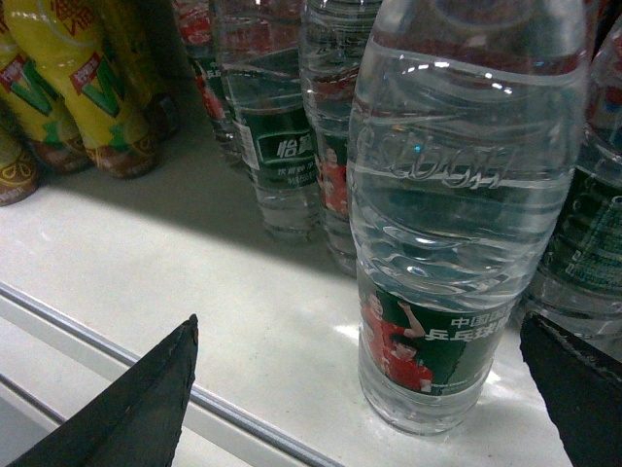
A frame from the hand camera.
Input: Locate the white shelf and estimate the distance from the camera (inches).
Output: <224, 293>, 11.1in
Input: Relative to the camera, is the surface at <240, 248> nearer than the surface at <405, 384>?
Output: no
